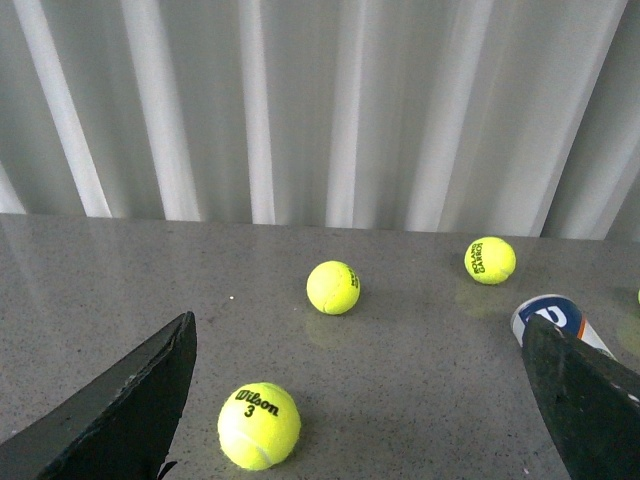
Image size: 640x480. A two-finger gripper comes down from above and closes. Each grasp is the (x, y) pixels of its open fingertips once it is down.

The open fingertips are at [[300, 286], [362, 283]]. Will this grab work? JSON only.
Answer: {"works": true}

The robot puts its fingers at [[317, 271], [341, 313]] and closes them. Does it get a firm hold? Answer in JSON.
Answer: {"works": true}

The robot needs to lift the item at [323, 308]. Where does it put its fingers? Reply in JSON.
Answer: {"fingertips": [[299, 291], [364, 284]]}

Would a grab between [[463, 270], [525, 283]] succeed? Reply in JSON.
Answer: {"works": false, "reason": "misses"}

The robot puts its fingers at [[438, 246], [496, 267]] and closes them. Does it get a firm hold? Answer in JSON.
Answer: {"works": false, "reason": "finger_hits_object"}

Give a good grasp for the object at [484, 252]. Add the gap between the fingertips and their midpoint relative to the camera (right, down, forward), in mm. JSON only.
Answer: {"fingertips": [[459, 252], [520, 272]], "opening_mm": 87, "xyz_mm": [246, 24, 576]}

